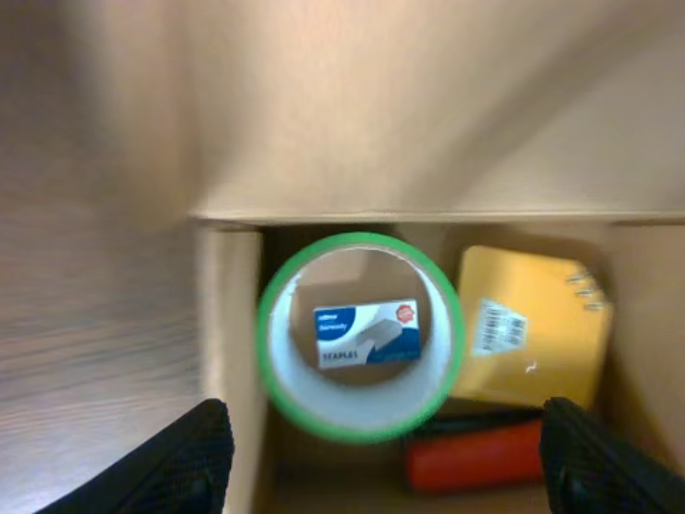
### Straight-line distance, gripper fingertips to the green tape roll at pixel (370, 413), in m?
0.119 meters from the fingertips.

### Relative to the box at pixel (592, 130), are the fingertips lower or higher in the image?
The fingertips are lower in the image.

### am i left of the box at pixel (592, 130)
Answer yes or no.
yes

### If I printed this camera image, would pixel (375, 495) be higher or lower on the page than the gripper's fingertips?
Pixel (375, 495) is lower in the camera image.

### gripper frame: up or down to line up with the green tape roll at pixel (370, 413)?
It's down in the gripper's frame.

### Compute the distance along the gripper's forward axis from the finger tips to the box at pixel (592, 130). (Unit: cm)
I'd say 7.4 centimeters.

